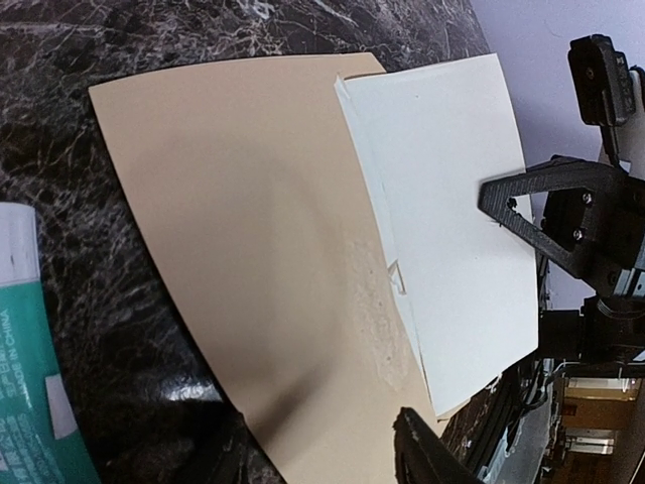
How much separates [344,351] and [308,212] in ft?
0.176

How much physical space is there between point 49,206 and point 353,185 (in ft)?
0.355

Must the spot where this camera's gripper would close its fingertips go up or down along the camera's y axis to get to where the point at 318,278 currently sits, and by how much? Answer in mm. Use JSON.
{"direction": "up", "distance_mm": 42}

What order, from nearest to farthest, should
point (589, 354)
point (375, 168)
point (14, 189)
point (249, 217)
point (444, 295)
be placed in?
point (14, 189)
point (249, 217)
point (375, 168)
point (444, 295)
point (589, 354)

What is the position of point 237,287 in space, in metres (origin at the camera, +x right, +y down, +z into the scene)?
(-0.022, 0.013, 0.098)

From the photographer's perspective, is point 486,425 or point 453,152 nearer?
point 453,152

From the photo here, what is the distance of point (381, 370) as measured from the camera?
0.464ft

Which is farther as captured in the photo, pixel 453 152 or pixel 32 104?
pixel 453 152

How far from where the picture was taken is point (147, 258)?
3.22 inches

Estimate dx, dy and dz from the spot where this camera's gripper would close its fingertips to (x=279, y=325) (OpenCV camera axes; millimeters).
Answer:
(-13, -28, 15)

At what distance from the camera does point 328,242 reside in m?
0.125

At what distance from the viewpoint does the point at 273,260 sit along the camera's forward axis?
4.25 inches

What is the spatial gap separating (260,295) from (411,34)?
206 millimetres

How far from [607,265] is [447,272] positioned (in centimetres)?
9.3

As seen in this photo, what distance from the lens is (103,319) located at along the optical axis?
72 mm

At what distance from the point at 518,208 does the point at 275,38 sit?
0.147m

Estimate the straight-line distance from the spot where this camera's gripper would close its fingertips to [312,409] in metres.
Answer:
0.022

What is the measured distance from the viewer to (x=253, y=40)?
110 mm

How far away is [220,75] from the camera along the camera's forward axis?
0.099m

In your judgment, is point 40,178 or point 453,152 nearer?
point 40,178

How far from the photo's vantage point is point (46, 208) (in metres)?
0.064

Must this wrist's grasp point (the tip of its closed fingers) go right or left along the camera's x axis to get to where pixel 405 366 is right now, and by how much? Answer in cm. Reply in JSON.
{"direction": "right", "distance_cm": 4.1}

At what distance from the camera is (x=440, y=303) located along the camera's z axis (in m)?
0.172

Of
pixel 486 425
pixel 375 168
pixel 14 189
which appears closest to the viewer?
pixel 14 189

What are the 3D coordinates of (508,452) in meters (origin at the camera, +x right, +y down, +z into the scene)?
(0.233, 0.250, 0.317)

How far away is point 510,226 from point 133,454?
19.0 centimetres

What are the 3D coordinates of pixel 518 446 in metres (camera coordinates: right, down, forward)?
(0.281, 0.278, 0.360)
